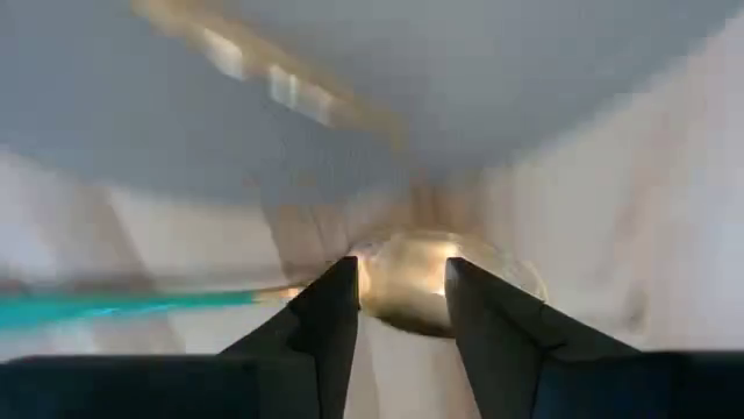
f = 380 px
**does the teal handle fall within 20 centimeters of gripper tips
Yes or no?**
yes

